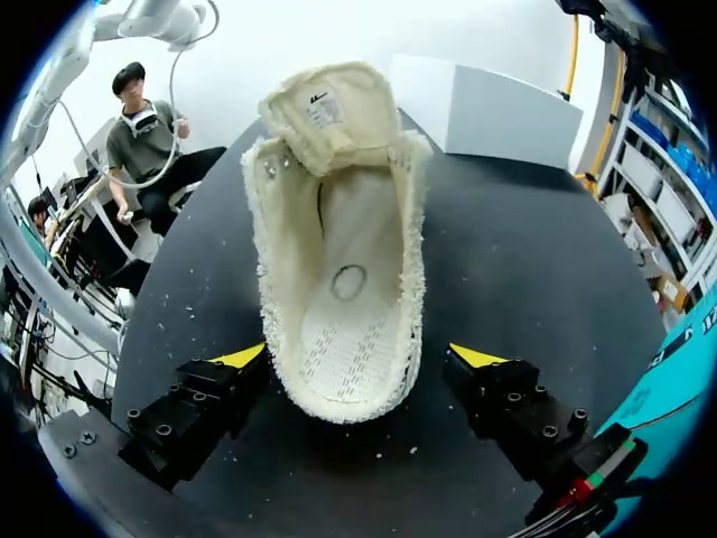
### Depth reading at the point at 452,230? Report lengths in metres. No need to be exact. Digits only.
0.20

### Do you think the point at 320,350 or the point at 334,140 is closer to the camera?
point at 320,350

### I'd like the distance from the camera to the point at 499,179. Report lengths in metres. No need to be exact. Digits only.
0.26

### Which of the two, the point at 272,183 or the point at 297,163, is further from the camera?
point at 297,163

